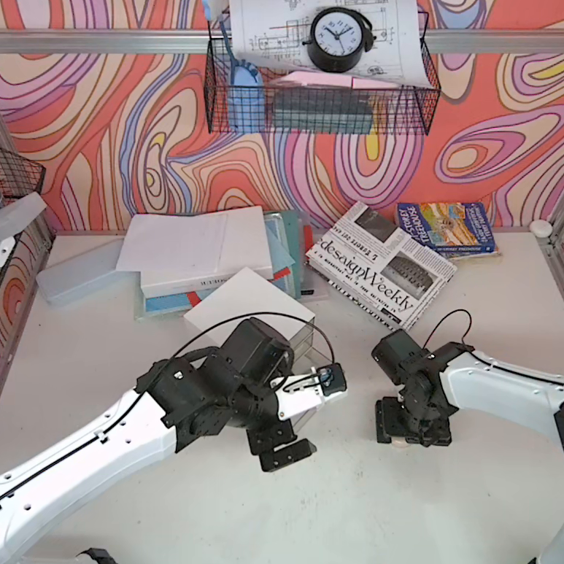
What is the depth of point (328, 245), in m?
1.09
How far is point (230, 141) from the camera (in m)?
1.09
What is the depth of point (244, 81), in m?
0.80
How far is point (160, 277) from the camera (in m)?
1.07
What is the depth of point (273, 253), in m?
1.12
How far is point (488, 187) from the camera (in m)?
1.18
